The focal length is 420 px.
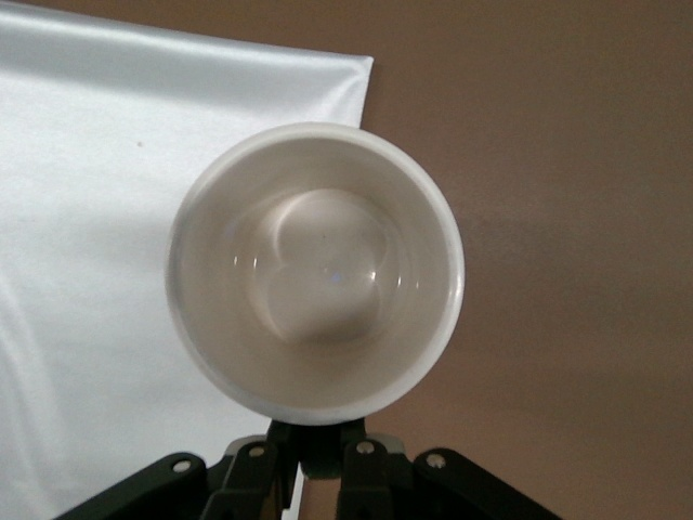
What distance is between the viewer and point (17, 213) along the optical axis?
0.283 metres

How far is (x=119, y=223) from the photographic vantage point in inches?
11.09

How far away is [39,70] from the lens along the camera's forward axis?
0.275 m

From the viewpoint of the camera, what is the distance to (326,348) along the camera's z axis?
20.7cm

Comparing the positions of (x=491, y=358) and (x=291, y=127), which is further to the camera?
(x=491, y=358)

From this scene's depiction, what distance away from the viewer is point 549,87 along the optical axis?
0.269 m

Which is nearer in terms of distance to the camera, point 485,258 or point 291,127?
point 291,127

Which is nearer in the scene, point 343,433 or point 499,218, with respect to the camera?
point 343,433

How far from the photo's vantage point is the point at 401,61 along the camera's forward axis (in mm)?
271

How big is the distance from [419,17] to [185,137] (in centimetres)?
17.1

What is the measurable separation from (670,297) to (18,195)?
44.3 cm

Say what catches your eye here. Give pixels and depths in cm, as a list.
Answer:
- empty mug [315,272]: 20.8 cm

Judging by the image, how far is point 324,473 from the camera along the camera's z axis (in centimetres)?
14.1

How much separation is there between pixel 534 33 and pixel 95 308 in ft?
1.130

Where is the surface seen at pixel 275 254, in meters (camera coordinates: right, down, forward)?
(-0.036, -0.004, 0.205)

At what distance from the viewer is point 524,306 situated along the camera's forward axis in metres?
0.279

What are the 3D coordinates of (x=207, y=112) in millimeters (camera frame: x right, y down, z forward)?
(-93, -99, 275)

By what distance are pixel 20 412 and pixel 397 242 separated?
0.294 meters
